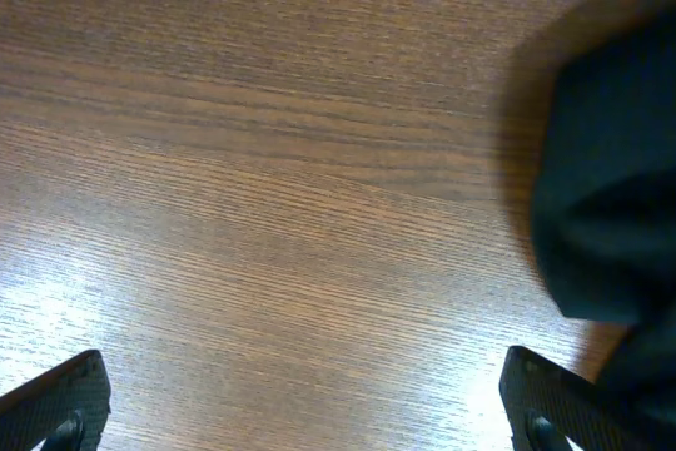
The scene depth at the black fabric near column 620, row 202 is 170 millimetres.
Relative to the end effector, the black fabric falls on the right.
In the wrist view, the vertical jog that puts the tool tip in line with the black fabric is 7 millimetres up.
